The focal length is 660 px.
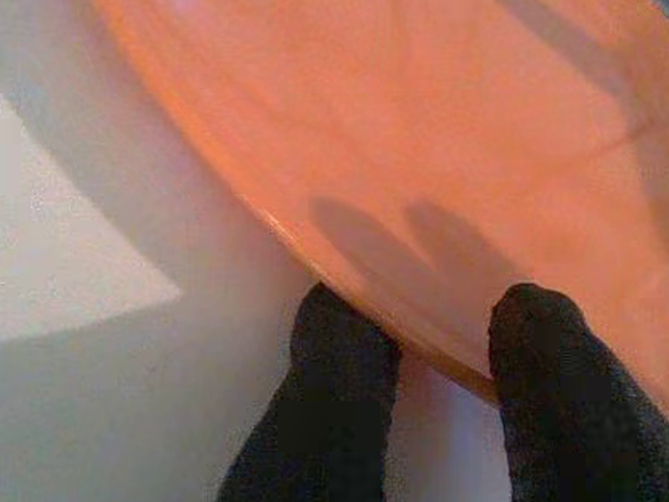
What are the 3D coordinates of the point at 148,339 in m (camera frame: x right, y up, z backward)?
(-0.025, -0.012, -0.091)

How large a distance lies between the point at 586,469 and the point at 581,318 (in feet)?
0.086

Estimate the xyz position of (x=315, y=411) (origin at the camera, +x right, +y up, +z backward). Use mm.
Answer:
(-2, -17, -69)

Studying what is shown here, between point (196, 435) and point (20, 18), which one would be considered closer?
point (196, 435)

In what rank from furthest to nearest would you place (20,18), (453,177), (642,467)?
(453,177) → (20,18) → (642,467)

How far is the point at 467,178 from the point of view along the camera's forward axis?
0.145 m

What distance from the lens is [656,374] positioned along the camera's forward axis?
0.151 m

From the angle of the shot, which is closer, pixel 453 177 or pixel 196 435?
pixel 196 435

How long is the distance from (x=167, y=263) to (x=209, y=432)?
26 mm

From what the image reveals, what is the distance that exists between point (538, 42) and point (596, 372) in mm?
161

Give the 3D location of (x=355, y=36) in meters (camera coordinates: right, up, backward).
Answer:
(0.005, 0.049, -0.149)

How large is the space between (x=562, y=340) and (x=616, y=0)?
0.205 metres

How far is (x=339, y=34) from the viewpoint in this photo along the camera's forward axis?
0.146 meters

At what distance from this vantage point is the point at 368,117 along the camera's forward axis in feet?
0.441

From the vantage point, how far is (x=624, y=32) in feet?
0.757

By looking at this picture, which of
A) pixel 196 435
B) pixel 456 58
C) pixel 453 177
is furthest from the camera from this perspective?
pixel 456 58

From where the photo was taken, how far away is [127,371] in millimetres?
87

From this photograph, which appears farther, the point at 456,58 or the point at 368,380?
the point at 456,58

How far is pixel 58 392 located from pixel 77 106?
0.047 meters

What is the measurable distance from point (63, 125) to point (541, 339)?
0.078m

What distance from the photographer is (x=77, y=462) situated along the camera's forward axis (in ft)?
0.260

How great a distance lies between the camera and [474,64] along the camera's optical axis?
17.5cm

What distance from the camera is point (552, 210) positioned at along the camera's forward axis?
163mm
